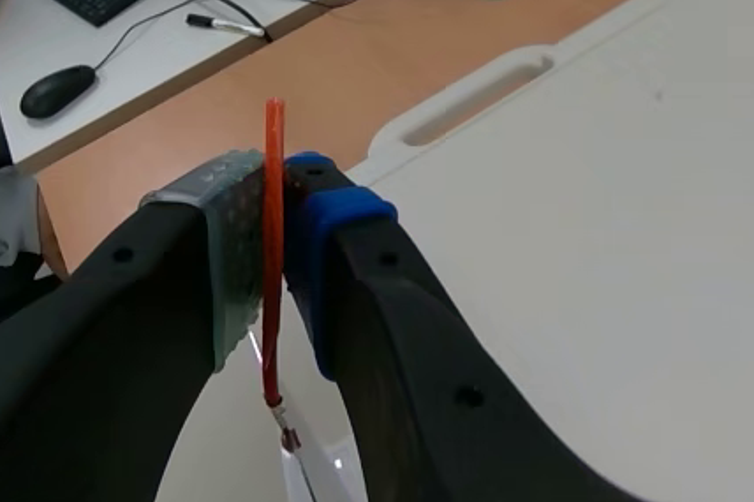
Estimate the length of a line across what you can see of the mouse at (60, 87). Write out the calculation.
Actual size ~ 10.5 cm
Opposite edges: (23, 113), (92, 67)
Size in the image = sqrt((92 - 23)**2 + (113 - 67)**2) = 83 px
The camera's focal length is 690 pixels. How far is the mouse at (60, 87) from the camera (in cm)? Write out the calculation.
Depth = focal length * actual size / size in the image = 690 * 10.5 / 83 = 87.3 cm
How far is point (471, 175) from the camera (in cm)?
36.4
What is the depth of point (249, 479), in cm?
28.4
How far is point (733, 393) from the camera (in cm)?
26.1
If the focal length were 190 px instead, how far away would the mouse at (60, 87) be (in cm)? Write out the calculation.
Depth = focal length * actual size / size in the image = 190 * 10.5 / 83 = 24.0 cm
